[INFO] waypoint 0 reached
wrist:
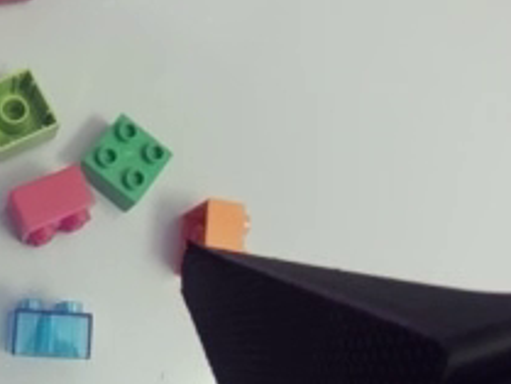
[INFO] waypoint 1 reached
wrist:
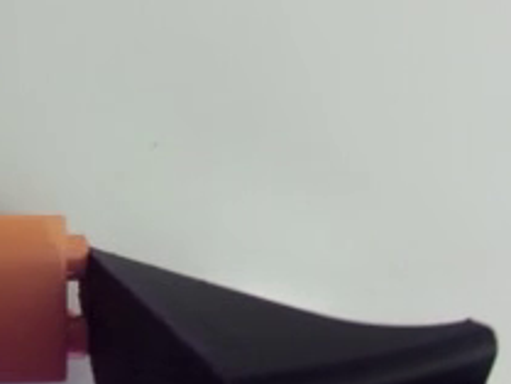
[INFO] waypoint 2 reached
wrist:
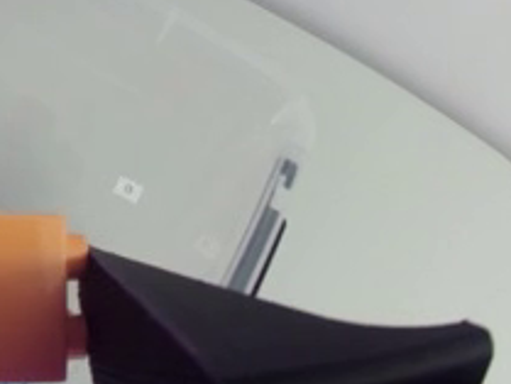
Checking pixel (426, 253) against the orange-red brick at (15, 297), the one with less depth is the orange-red brick at (15, 297).
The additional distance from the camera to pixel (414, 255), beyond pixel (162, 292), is 15.1 inches.
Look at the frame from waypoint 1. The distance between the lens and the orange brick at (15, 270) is 3.4 inches.
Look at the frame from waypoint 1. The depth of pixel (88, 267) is 3.6 inches.
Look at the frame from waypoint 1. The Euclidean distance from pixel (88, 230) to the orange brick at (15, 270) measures 1.7 inches.
